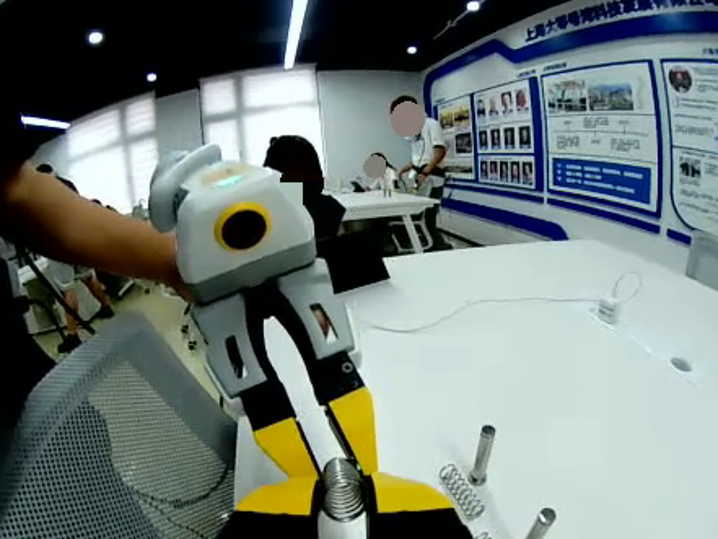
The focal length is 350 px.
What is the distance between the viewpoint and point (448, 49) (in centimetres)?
364.5

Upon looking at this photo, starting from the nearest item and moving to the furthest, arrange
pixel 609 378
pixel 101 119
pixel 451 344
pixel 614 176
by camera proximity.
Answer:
pixel 609 378, pixel 451 344, pixel 614 176, pixel 101 119

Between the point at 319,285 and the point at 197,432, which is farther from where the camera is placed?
the point at 197,432

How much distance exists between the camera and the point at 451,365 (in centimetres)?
41.0

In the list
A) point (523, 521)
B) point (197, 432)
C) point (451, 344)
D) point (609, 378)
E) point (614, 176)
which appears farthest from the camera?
point (614, 176)

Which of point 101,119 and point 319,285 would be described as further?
point 101,119

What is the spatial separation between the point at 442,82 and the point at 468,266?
4.162 m

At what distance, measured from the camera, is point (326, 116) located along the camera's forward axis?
14.584 ft

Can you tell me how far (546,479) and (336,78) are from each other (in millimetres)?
5070

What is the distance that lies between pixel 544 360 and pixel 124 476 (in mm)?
484

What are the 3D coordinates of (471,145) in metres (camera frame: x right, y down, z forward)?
(1.320, -1.492, 3.729)

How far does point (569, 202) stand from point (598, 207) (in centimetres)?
33.0

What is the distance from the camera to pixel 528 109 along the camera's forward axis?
8.663 feet

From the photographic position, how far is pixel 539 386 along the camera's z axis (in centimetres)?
34.5

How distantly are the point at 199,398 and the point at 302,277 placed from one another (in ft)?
0.694

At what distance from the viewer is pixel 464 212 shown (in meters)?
4.198

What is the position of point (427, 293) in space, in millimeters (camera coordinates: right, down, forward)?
(132, 46, 653)

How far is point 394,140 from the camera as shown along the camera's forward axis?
186.22 inches

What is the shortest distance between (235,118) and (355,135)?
1687 millimetres

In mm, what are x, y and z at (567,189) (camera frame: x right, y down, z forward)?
(1725, -716, 2428)

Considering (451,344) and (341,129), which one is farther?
(341,129)

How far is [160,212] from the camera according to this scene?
0.528 feet

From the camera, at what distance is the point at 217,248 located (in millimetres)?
160
